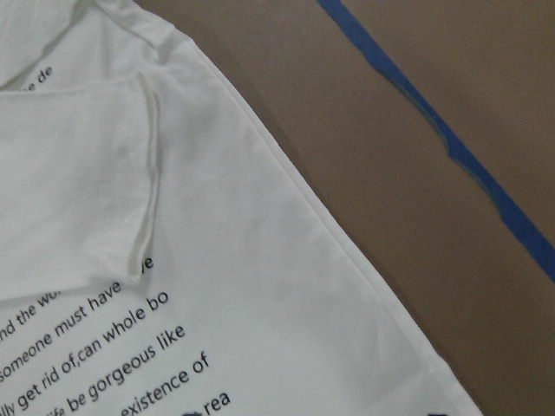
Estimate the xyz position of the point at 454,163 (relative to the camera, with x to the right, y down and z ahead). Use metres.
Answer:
(0.089, -0.022, 0.202)

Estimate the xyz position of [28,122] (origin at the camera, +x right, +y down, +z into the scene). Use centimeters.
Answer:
(-17.3, -5.8, 27.7)

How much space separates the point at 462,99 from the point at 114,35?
0.219 metres

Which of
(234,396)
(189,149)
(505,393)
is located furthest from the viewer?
(189,149)

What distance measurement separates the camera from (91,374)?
0.244 meters

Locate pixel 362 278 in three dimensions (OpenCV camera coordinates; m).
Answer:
(0.043, 0.037, 0.206)

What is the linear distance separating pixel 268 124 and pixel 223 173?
1.53 inches

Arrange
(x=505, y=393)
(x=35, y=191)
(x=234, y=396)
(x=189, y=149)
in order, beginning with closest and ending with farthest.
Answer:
(x=505, y=393)
(x=234, y=396)
(x=189, y=149)
(x=35, y=191)

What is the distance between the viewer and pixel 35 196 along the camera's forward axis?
10.56 inches

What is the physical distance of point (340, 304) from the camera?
0.208m

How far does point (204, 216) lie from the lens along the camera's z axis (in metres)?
0.235

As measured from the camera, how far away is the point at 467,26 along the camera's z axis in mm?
207

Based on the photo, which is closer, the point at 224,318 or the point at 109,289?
the point at 224,318

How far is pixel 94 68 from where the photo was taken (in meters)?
0.266

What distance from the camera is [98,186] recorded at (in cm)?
25.5

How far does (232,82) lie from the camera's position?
0.240 metres

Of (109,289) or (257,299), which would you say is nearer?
(257,299)

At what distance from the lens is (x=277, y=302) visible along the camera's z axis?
21.8 cm

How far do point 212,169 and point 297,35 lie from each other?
0.092 metres

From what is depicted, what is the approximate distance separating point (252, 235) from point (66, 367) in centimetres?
14.8

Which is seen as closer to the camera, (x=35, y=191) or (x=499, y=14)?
(x=499, y=14)

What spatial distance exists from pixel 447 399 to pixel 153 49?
25.5 cm

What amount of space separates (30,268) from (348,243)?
0.685 feet
